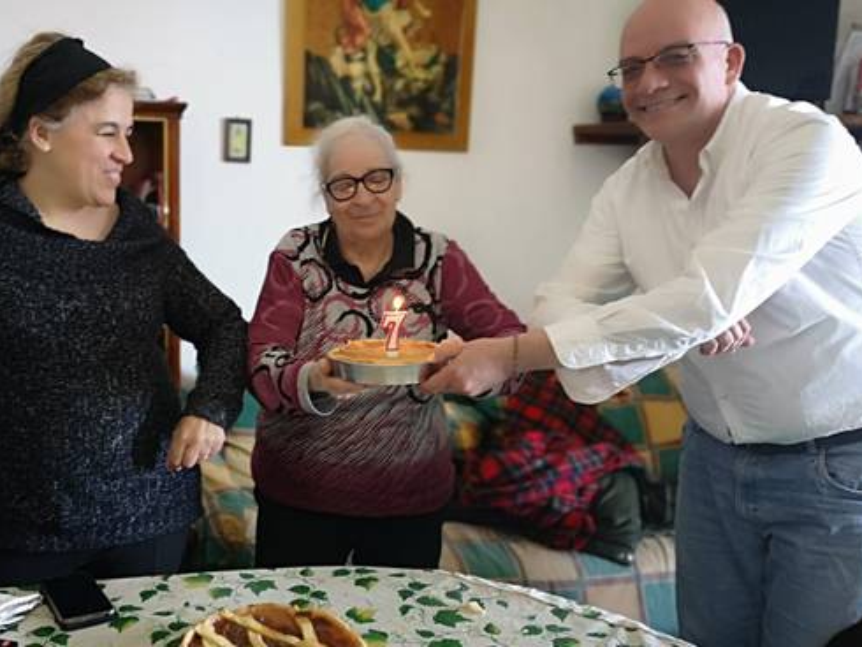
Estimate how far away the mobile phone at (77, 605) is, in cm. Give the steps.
Edge pixels: (49, 610), (105, 593)
True size parallel to the image plane ≈ 8.0 cm
Apparent size = sqrt((105 - 49)^2 + (610 - 593)^2) = 59 px
Focal length ≈ 850 px
Depth = focal length * true size / apparent size = 850 * 8.0 / 59 = 115.3 cm
